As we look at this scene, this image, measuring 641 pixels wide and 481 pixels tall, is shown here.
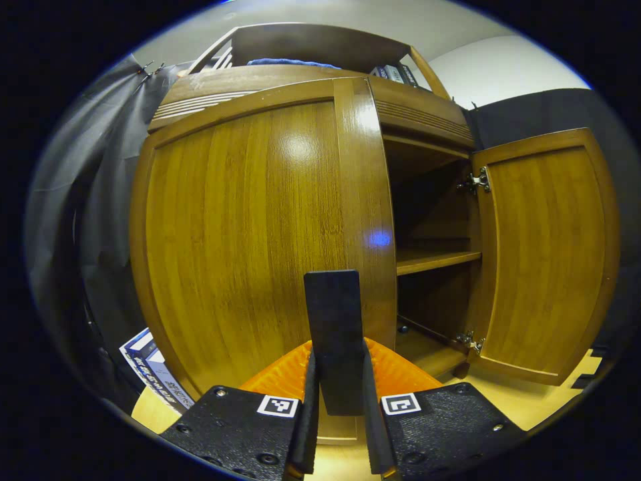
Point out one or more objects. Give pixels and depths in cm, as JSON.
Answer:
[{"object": "dark upright handle", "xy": [333, 333], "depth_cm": 10.4}]

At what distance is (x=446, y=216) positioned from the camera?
400mm

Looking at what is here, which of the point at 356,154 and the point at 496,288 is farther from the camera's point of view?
the point at 496,288

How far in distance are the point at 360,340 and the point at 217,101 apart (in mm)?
318

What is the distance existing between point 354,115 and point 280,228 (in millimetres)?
110

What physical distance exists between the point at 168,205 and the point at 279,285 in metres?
0.128

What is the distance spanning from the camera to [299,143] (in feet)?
0.463

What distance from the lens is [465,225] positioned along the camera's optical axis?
34.8 centimetres

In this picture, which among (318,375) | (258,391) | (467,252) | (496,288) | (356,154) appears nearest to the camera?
(258,391)

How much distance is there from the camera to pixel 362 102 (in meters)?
0.132

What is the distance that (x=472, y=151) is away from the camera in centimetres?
29.1

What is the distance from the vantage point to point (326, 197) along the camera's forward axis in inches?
5.49

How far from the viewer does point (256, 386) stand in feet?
0.238

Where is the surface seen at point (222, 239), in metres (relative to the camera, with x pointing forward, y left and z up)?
(0.149, 0.074, 0.001)

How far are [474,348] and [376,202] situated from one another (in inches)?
17.33

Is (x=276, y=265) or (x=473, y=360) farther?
(x=473, y=360)

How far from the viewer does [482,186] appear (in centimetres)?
28.6

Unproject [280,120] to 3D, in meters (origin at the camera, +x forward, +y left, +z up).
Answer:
(0.142, 0.034, 0.107)
